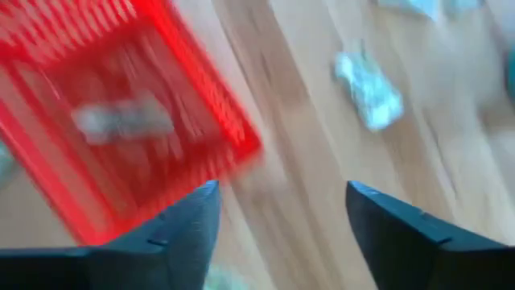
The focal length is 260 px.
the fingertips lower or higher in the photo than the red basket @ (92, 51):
lower
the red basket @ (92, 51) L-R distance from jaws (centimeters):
14 to the left
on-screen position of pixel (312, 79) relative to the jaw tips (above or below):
above
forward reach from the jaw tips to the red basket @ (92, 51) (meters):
0.11
